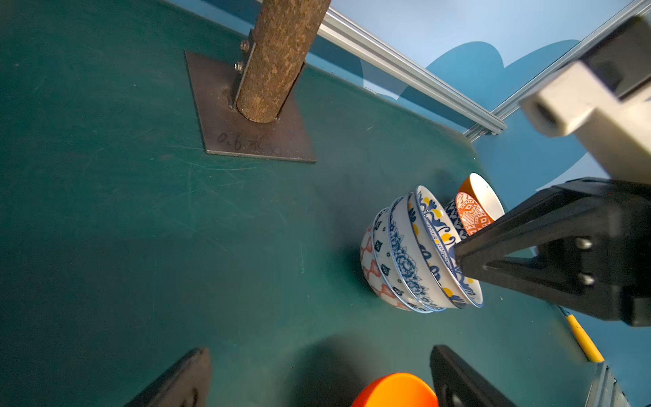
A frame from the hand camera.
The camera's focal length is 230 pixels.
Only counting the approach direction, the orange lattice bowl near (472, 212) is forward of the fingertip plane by 31.8 centimetres.
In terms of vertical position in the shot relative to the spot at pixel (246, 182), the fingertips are further down.
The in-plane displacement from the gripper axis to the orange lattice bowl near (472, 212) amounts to 27.8 centimetres right and 9.4 centimetres down.
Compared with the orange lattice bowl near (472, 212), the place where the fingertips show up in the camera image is lower.
